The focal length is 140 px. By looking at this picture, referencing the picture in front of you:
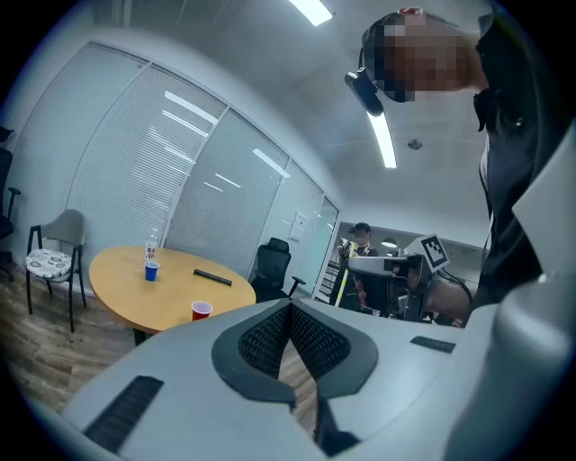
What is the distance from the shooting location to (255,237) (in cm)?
176.7

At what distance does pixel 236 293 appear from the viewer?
0.771 metres

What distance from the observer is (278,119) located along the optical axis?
1.667m

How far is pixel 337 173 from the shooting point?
303.0 cm

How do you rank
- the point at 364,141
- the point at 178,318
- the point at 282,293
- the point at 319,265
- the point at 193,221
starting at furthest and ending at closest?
the point at 319,265 > the point at 364,141 > the point at 282,293 > the point at 193,221 > the point at 178,318

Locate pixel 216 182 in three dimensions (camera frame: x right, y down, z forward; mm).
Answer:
(-764, -525, 1304)

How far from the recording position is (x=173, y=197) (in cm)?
103.9

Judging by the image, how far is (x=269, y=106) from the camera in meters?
1.523

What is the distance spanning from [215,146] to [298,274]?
2.444 metres

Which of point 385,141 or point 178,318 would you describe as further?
point 385,141

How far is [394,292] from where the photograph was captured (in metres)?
0.199

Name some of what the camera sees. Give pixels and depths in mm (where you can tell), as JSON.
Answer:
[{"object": "red cup", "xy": [202, 310], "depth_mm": 414}, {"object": "table", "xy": [108, 293]}]

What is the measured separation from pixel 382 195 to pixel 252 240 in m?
3.253

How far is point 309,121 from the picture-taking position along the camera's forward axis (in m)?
2.037

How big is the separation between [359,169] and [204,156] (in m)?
3.311

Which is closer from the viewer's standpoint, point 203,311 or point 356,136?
point 203,311

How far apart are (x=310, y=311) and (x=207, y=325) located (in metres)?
0.068

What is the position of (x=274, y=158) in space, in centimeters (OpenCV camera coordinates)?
(-18.5, -102.9, 175.8)
